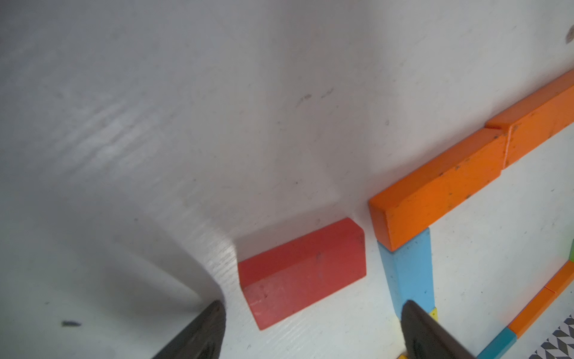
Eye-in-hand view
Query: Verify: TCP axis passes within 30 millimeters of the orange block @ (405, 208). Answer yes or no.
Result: no
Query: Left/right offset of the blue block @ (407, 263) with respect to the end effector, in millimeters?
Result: Just about 64 millimeters to the right.
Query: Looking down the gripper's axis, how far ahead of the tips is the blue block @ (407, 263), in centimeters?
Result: 3.1 centimeters more.
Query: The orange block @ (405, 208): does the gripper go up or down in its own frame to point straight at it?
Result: Move up.
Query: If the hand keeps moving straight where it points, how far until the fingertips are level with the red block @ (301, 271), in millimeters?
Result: Estimated 5 millimeters.
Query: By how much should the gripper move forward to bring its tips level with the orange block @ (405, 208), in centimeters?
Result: I'd say 2.8 centimeters.
